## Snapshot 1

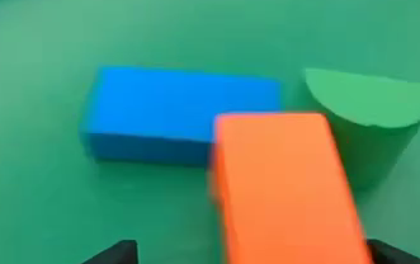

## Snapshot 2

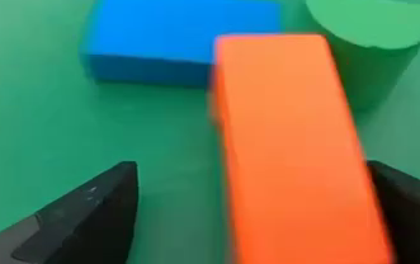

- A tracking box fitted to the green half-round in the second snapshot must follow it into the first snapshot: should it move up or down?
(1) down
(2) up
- (1)
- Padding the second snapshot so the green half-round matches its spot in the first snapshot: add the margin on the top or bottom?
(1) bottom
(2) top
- (2)
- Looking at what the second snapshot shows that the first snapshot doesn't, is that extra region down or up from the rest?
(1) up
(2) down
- (2)
